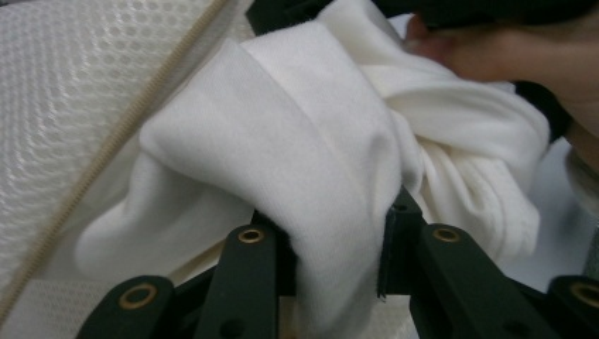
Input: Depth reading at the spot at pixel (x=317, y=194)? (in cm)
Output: approximately 7.3 cm
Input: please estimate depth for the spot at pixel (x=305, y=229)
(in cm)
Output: approximately 7.1 cm
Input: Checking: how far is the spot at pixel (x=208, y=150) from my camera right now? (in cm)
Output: approximately 7.7 cm
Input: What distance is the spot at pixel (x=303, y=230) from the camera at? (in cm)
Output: approximately 7.1 cm
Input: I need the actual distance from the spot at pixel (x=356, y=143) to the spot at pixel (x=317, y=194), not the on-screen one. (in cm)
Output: approximately 1.7 cm
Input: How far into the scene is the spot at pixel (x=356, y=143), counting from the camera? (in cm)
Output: approximately 7.9 cm
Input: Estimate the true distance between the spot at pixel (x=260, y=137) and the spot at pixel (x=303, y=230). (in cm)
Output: approximately 2.5 cm
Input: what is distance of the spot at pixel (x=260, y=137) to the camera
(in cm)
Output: approximately 7.7 cm
